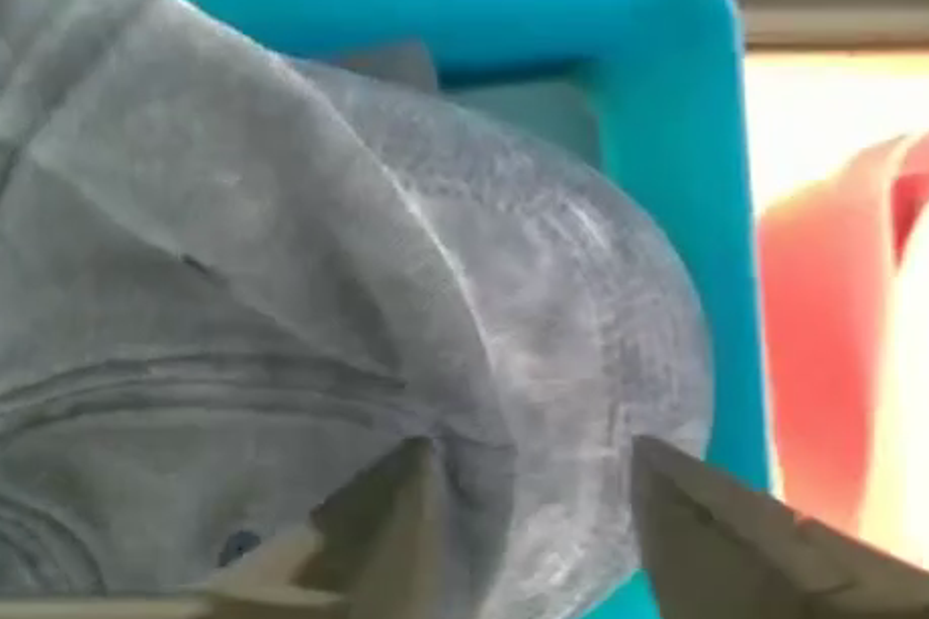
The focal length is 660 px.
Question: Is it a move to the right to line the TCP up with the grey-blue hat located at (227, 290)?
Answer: no

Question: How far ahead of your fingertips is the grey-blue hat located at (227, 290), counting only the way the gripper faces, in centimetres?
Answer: 1.1 cm

